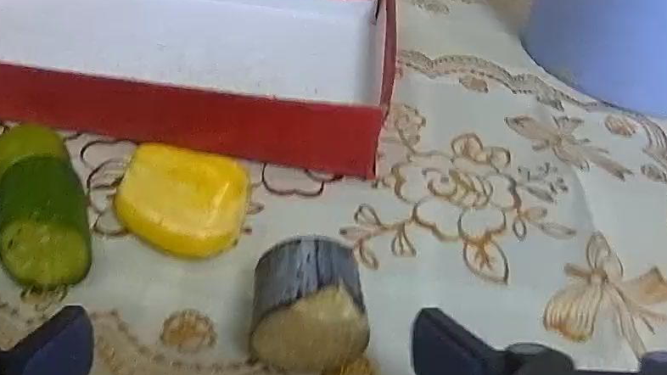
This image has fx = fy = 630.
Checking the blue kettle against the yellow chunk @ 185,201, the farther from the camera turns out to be the blue kettle.
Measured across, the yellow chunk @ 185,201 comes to 4.7 cm.
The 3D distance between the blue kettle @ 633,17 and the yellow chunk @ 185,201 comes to 31.6 cm.
